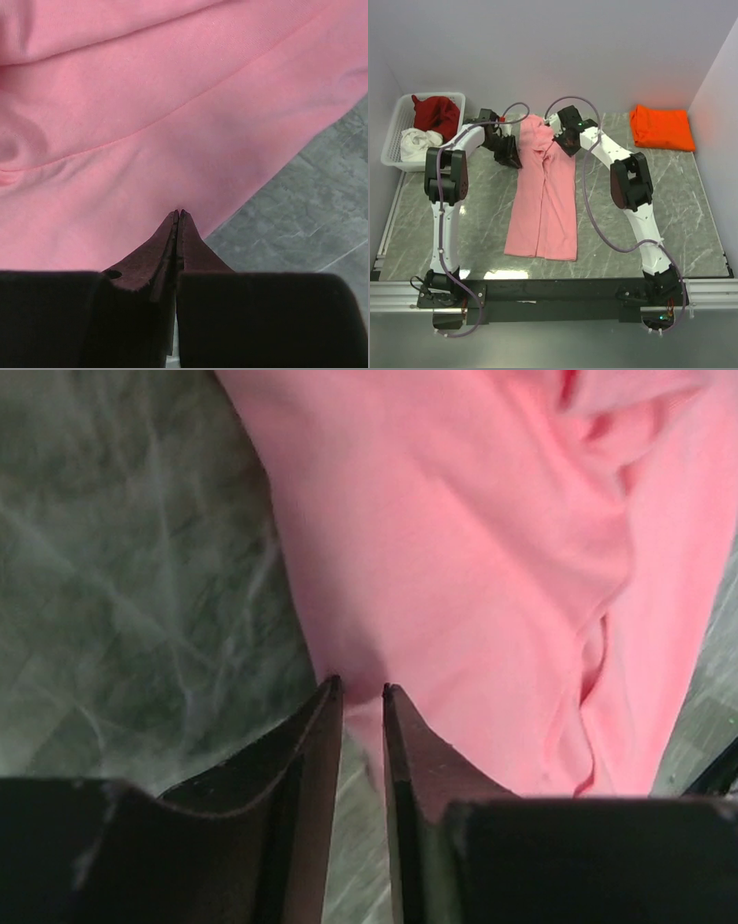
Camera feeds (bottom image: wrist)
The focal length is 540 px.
Please report the distance between the lens and the shirt at <494, 505>. (Unit: centimetres)
about 14.7 cm
Which of these two is further from the camera: the spot at pixel <294, 817>, the spot at pixel <158, 592>?
the spot at pixel <158, 592>
I'm wondering how far the spot at pixel <299, 417> is from the shirt at <494, 505>. (Unit: centimetres)
about 6.5 cm
